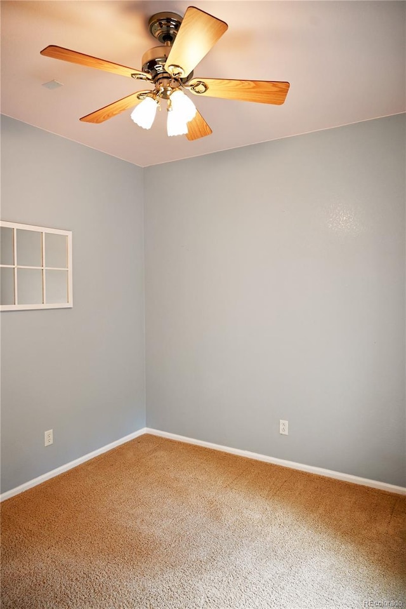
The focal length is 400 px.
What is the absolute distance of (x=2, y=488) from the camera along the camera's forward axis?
262 centimetres

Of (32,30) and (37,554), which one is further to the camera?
(37,554)

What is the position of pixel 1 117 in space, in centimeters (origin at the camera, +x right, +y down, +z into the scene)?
(-131, -121, 257)

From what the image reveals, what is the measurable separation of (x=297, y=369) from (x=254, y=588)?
5.04 feet

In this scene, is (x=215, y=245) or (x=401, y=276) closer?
(x=401, y=276)

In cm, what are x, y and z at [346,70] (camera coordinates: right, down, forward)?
(76, -123, 209)

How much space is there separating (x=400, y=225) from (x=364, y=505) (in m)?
1.83

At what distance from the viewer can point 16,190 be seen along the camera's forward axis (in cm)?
269

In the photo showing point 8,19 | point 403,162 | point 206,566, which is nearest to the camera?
point 8,19

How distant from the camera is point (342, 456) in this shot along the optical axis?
113 inches

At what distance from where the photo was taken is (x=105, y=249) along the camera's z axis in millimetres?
3406

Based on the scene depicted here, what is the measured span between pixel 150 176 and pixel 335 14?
2.33 metres

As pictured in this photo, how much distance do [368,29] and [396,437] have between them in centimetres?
237

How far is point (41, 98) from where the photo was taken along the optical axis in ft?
7.80

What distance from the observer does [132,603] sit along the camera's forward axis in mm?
1756

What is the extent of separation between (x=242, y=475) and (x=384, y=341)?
142cm

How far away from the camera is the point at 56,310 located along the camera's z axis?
299 centimetres

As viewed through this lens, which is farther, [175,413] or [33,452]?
[175,413]

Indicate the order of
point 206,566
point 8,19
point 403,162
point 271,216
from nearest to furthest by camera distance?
point 8,19, point 206,566, point 403,162, point 271,216

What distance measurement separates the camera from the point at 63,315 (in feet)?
9.98

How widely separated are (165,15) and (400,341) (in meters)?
2.28

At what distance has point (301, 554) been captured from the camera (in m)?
2.09

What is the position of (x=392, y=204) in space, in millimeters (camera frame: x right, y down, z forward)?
(1268, -669, 2648)
